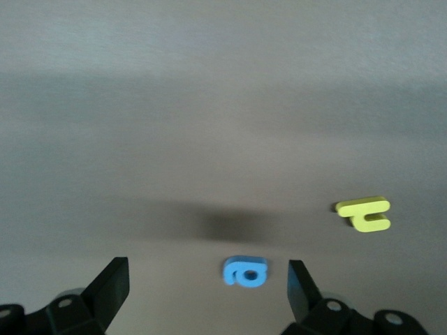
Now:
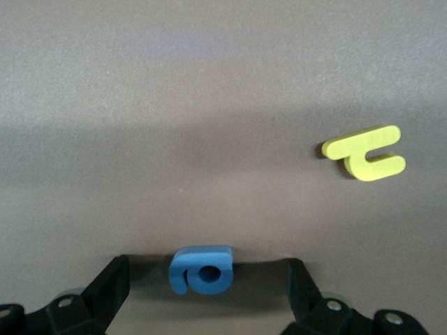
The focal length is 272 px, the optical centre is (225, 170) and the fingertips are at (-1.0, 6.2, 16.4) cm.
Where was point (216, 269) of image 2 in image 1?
[255, 272]
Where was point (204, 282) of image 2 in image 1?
[247, 279]
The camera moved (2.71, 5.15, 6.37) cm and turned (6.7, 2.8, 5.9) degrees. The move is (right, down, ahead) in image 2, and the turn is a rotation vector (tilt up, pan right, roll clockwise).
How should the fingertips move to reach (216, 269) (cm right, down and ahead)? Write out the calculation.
Same point in image 1: (255, 272)
Lens distortion: small
With the camera's turn undone = (255, 272) rotated by (-6.7, -2.8, -5.9) degrees = (255, 306)
Shift in x = 255 - 216 = 39 px
Pixels from centre = 255 - 225 = 30 px
Depth = (focal length * move right - pixels from centre * move ahead) / shift = (272 * 2.71 - 30 * 6.37) / 39 = (737.12 - 191.1) / 39 = 546.02 / 39 = 14.0 cm
Right of the camera = (x - centre x) * depth / focal length = (216 - 225) * 14.0 / 272 = -0.5 cm
Down from the camera = (y - centre y) * depth / focal length = (269 - 170) * 14.0 / 272 = 5.1 cm
Offset = (right, down, depth) - fingertips = (-0.5, 5.1, 14.0) - (-1.0, 6.2, 16.4) = (0.5, -1.1, -2.4) cm
Between the fingers? maybe
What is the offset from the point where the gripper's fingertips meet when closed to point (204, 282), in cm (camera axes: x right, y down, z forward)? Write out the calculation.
Same point in image 1: (247, 279)
Lens distortion: small
With the camera's turn undone = (247, 279) rotated by (-6.7, -2.8, -5.9) degrees = (248, 315)
Shift in x = 248 - 204 = 44 px
Pixels from centre = 248 - 225 = 23 px
Depth = (focal length * move right - pixels from centre * move ahead) / shift = (272 * 2.71 - 23 * 6.37) / 44 = (737.12 - 146.51) / 44 = 590.61 / 44 = 13.4 cm
Right of the camera = (x - centre x) * depth / focal length = (204 - 225) * 13.4 / 272 = -1.0 cm
Down from the camera = (y - centre y) * depth / focal length = (282 - 170) * 13.4 / 272 = 5.5 cm
Offset = (right, down, depth) - fingertips = (-1.0, 5.5, 13.4) - (-1.0, 6.2, 16.4) = (0.0, -0.7, -3.0) cm
Between the fingers? maybe
